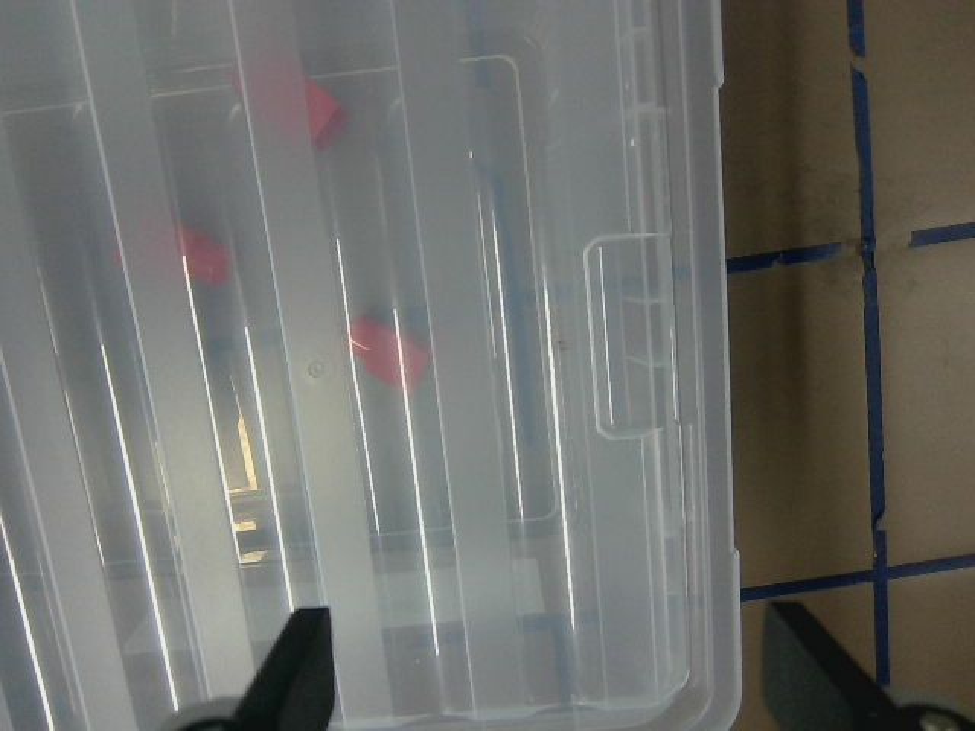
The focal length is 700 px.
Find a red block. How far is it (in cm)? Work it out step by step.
Position in the image: (377, 346)
Edge pixels: (374, 374), (395, 332)
Size in the image = √((395 - 374)² + (374 - 332)²) = 47 px
Real size ≈ 2.6 cm
Distance from the camera = focal length × real size / size in the image = 700 × 2.6 / 47 = 38.7 cm
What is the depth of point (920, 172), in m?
0.459
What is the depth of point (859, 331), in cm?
47.8
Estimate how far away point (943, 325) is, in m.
0.478
